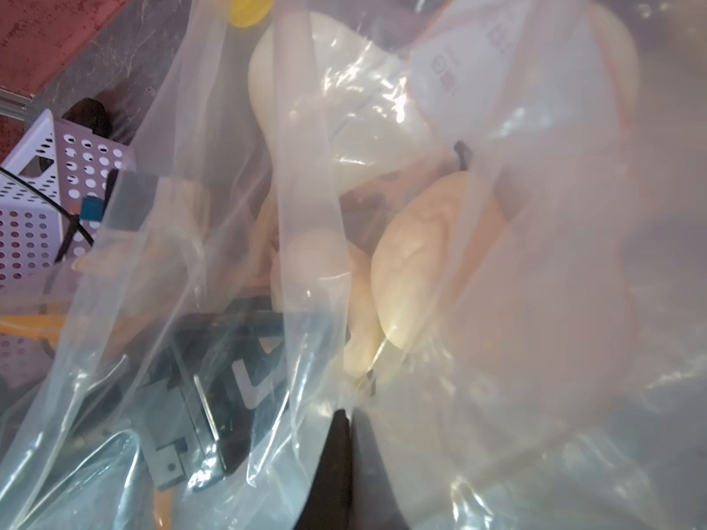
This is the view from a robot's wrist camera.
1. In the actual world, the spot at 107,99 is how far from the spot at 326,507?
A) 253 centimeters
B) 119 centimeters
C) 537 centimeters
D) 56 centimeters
D
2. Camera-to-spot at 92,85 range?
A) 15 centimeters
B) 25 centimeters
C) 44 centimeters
C
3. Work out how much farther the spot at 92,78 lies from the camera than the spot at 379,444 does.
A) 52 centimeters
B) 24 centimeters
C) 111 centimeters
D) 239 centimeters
B
